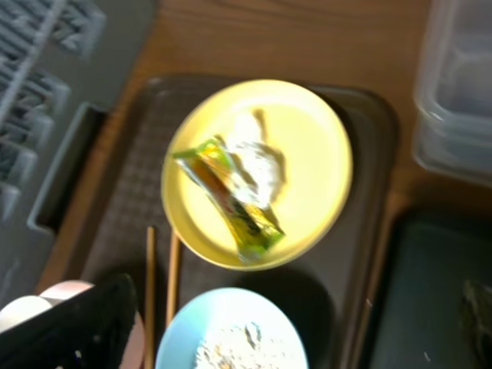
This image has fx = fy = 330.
Tell me if the tool tip is pointed at the yellow plate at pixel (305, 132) with no more than 0.4 inches of miss.
a. Yes
b. No
b

How much left-right adjustment before the fingers are lined up with the bowl at pixel (223, 308)?
a. 2.3 inches to the left
b. 2.3 inches to the right
a

if the hand moves 2.3 inches straight ahead, does it still fall short of the bowl at pixel (223, 308)
a. No
b. Yes
b

